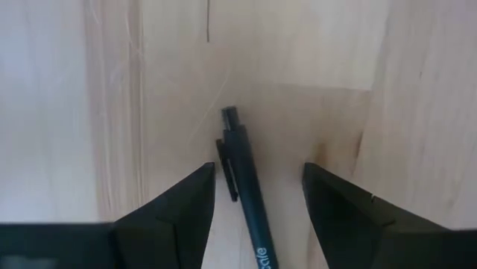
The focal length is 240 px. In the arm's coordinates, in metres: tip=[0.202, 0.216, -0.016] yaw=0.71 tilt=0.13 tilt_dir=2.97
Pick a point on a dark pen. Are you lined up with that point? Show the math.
Dark pen: at (246, 194)
Spot straight below the gripper: (261, 175)
Error right in the image ≈ -0.007 m
Error up in the image ≈ -0.003 m
Image right, in the arm's axes = (cos(yaw), sin(yaw)) = (cos(0.71), sin(0.71)) = (0.758, 0.652)
Image up, in the arm's axes = (-sin(yaw), cos(yaw)) = (-0.652, 0.758)
Move = error right × image right + error up × image up = -0.007 × (0.758, 0.652) + (-0.003) × (-0.652, 0.758) = (-0.003, -0.007) m
Target = tip + move = (0.202, 0.216) + (-0.003, -0.007) = (0.199, 0.209) m
Length of the move = √((-0.003)² + (-0.007)²) = 0.008 m
Lined up (within 0.02 m)? 0.008 < 0.02, so yes
